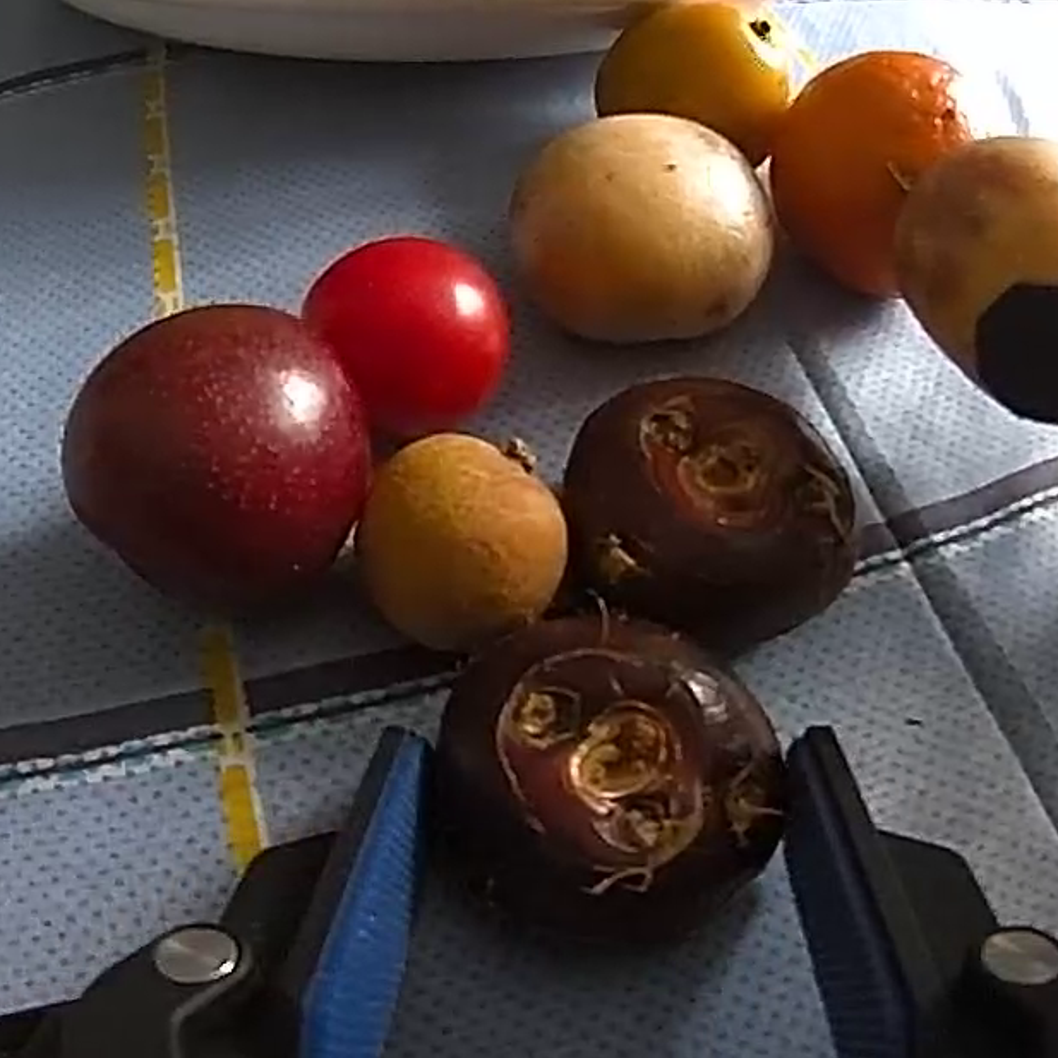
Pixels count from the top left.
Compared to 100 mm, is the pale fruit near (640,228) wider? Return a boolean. False
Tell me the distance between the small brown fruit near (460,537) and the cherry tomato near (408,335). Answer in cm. 3.4 cm
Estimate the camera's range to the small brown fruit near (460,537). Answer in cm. 12.9 cm
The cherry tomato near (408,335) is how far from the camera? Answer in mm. 146 mm
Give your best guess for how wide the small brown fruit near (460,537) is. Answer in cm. 2.7 cm
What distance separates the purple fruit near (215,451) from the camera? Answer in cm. 11.8 cm
